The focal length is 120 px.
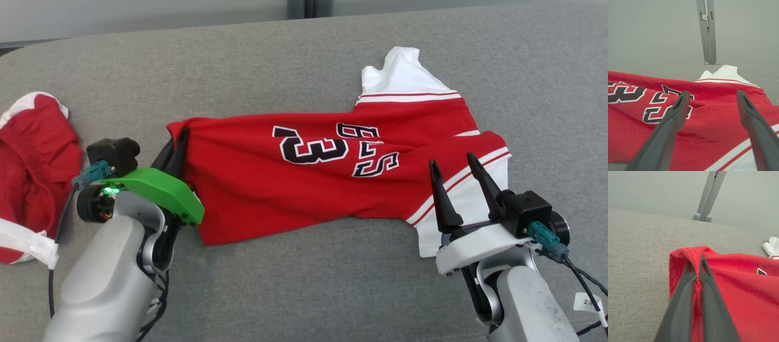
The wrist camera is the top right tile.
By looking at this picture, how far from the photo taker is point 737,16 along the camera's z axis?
518 mm

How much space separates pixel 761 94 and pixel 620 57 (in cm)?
93.2

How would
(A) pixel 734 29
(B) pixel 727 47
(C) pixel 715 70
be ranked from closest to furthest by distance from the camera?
(C) pixel 715 70, (A) pixel 734 29, (B) pixel 727 47

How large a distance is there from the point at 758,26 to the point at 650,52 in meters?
0.628

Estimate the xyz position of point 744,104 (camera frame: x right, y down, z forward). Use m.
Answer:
(0.039, 0.014, 0.086)

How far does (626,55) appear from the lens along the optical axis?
84.2 centimetres

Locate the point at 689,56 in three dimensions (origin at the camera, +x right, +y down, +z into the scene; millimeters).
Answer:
(-20, -176, 710)

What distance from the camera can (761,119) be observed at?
0.071 metres

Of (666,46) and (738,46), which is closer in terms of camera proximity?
(738,46)

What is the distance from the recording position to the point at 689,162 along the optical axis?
0.155 metres

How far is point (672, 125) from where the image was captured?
77 mm

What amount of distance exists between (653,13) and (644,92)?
0.595 meters

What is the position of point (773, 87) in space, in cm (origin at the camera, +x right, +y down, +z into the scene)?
(18.2, 0.5, 24.4)

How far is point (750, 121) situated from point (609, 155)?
212 mm

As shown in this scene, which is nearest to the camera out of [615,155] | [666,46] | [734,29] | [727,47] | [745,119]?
[745,119]

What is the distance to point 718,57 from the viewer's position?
66.4 centimetres

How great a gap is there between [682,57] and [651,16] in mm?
263

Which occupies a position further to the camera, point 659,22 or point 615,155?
point 659,22

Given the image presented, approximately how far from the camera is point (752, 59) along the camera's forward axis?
23.91 inches

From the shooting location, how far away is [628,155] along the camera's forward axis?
178 mm

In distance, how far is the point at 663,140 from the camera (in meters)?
0.067

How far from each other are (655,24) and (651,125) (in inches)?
24.83

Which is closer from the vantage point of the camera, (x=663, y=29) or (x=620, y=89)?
(x=620, y=89)
